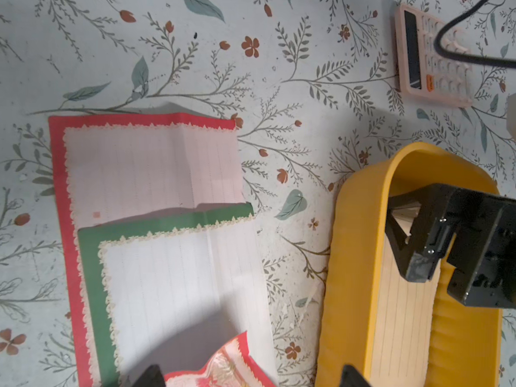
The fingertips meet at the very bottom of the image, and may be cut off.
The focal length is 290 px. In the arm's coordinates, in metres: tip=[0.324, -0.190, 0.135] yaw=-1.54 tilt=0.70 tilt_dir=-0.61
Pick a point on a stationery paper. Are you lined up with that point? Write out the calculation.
Stationery paper: at (176, 286)
Spot straight below the gripper: (174, 308)
Gap right in the picture ~ 0.001 m
Gap up in the picture ~ 0.014 m
Picture right, in the arm's axes = (cos(yaw), sin(yaw)) = (cos(-1.54), sin(-1.54)) = (0.031, -1.000)
Picture up, in the arm's axes = (-sin(yaw), cos(yaw)) = (1.000, 0.031)
Move = gap right * picture right + gap up * picture up = 0.001 * (0.031, -1.000) + 0.014 * (1.000, 0.031) = (0.014, -0.001) m
New position = tip + move = (0.324, -0.190) + (0.014, -0.001) = (0.338, -0.191) m
Distance to move = sqrt(0.014**2 + (-0.001)**2) = 0.014 m
Lined up (within 0.02 m)? 0.014 < 0.02, so yes
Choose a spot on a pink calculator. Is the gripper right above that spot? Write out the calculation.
Pink calculator: at (431, 77)
Spot straight below the gripper: (174, 308)
Gap right in the picture ~ 0.260 m
Gap up in the picture ~ 0.202 m
Picture right, in the arm's axes = (cos(yaw), sin(yaw)) = (cos(-1.54), sin(-1.54)) = (0.031, -1.000)
Picture up, in the arm's axes = (-sin(yaw), cos(yaw)) = (1.000, 0.031)
Move = gap right * picture right + gap up * picture up = 0.260 * (0.031, -1.000) + 0.202 * (1.000, 0.031) = (0.210, -0.254) m
New position = tip + move = (0.324, -0.190) + (0.210, -0.254) = (0.534, -0.444) m
Distance to move = sqrt(0.210**2 + (-0.254)**2) = 0.330 m
Lined up (within 0.02 m)? 0.330 >= 0.02, so no
